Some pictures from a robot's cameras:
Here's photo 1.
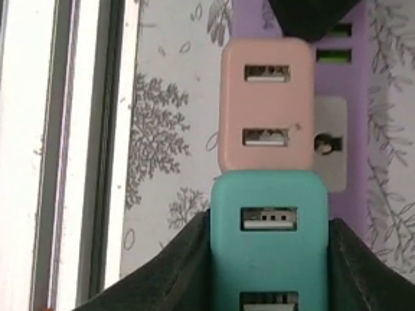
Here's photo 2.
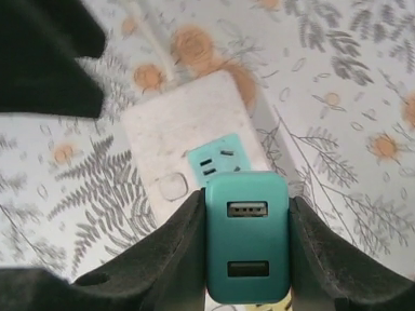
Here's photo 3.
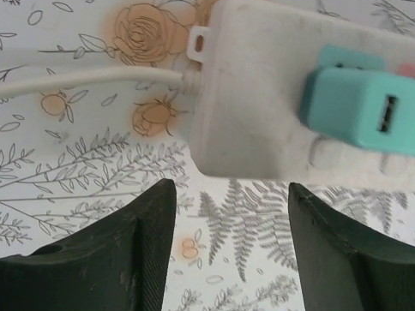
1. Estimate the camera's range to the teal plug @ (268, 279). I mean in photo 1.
About 4.6 inches
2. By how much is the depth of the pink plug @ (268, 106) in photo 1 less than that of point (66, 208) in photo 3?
1.0 inches
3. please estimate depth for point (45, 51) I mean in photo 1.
About 9.6 inches
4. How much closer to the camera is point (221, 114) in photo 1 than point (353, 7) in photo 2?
5.8 inches
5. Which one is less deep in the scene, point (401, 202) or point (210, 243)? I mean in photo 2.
Point (210, 243)
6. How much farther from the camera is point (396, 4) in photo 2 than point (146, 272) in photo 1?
7.7 inches
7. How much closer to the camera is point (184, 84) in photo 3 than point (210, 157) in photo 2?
4.0 inches
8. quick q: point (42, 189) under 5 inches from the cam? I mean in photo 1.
No
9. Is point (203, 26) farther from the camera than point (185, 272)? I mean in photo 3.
No
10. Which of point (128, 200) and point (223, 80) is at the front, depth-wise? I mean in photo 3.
Point (223, 80)
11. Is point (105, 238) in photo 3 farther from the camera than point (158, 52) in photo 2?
No
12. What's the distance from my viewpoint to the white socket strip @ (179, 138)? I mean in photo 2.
About 10.7 inches
